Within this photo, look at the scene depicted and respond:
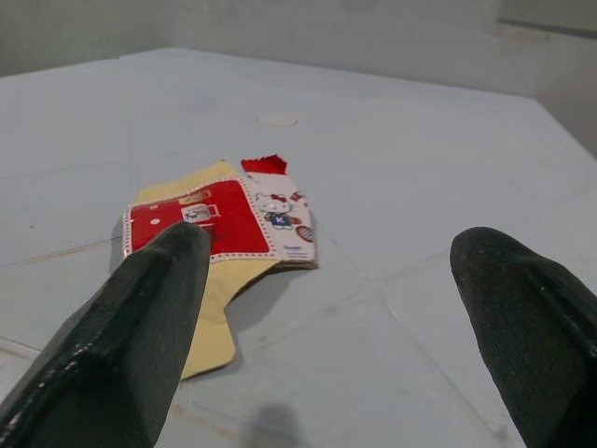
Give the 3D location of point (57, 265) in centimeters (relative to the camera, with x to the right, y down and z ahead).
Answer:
(-13.5, 2.6, 21.3)

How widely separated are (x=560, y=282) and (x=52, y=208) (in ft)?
0.948

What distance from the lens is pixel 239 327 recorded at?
0.185 meters

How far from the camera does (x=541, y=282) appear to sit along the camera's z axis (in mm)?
70

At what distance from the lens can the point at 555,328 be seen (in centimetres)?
6.4

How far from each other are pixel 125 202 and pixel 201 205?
7.3 centimetres

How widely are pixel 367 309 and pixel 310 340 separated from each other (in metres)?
0.041

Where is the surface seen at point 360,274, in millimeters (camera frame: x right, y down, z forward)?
(39, 34, 233)

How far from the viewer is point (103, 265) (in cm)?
21.7

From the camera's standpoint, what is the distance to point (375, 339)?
0.622 feet

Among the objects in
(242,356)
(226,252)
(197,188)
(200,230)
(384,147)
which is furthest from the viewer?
(384,147)

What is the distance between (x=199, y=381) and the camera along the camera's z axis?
0.158m

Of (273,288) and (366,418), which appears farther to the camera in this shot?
(273,288)

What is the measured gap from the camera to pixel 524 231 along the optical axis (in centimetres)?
29.8

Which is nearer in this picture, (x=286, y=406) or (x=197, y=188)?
(x=286, y=406)

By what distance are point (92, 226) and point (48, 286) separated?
0.186 feet

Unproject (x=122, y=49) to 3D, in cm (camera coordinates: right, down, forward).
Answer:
(-42.0, -40.7, 90.9)

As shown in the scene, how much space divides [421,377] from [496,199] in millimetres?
227

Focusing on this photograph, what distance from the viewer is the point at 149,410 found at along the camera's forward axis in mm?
67

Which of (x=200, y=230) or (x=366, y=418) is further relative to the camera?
(x=366, y=418)

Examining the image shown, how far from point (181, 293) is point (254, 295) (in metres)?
0.129

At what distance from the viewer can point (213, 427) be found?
14.3 centimetres

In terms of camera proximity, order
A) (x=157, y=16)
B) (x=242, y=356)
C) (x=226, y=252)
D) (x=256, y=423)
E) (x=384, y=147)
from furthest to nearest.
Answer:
1. (x=157, y=16)
2. (x=384, y=147)
3. (x=226, y=252)
4. (x=242, y=356)
5. (x=256, y=423)
